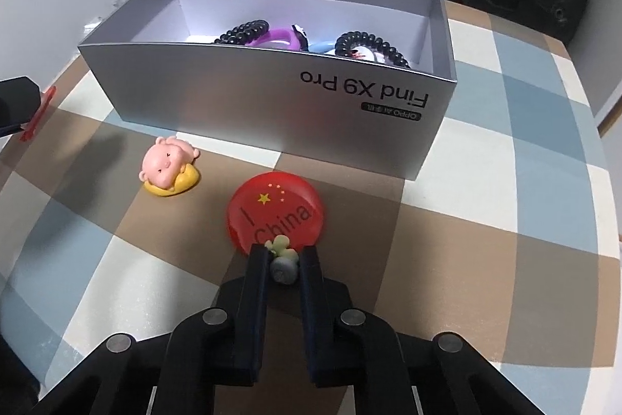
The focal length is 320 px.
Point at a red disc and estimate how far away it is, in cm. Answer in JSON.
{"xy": [277, 202], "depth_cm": 13.6}
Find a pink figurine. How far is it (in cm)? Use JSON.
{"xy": [168, 172], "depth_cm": 13.9}
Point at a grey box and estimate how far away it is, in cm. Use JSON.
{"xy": [359, 114], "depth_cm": 11.9}
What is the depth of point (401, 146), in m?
0.126
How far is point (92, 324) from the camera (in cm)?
11.5
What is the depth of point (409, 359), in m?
0.063
